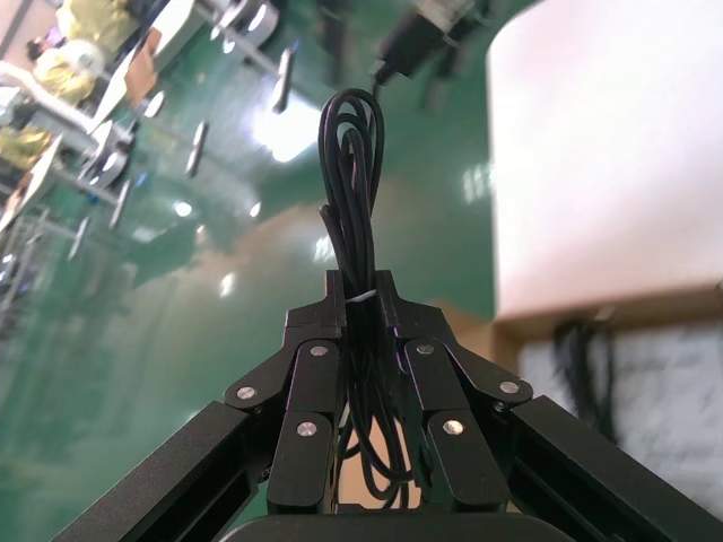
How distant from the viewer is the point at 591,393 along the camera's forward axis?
16.48 inches

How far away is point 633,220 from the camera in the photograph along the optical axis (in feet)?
1.53

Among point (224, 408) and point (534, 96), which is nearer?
point (224, 408)

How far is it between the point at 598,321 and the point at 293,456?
1.333ft

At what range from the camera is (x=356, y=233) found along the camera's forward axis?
154 mm

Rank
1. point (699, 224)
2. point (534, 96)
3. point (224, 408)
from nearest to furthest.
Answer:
1. point (224, 408)
2. point (699, 224)
3. point (534, 96)

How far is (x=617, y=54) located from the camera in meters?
0.54

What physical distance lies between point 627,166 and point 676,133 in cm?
4.6

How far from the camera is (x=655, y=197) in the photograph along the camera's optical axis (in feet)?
1.52

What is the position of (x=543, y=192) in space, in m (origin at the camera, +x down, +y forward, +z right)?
(-0.084, 0.542, 0.194)

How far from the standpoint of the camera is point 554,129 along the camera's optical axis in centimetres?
56.2

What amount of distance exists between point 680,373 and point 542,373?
10.6 centimetres

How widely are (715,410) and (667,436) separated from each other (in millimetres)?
37

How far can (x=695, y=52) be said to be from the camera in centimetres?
48.9

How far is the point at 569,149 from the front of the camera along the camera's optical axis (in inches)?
21.25

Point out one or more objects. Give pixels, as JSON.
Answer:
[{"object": "bundled cord", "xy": [355, 169]}]

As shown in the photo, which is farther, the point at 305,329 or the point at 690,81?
the point at 690,81

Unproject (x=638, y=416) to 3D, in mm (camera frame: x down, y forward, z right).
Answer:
(114, 399, 217)
